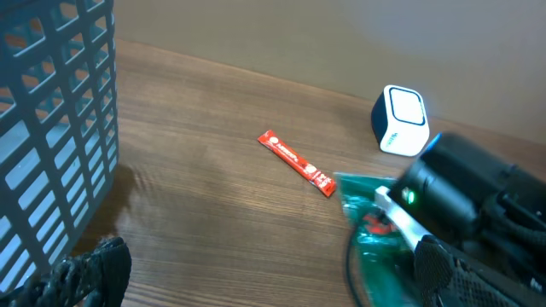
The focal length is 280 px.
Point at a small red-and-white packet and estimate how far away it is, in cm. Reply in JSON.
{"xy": [270, 141], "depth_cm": 47.8}
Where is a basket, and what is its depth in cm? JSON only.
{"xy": [60, 145], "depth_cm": 19.8}
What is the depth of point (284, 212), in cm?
39.1
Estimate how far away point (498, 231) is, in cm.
17.5
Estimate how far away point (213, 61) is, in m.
0.640
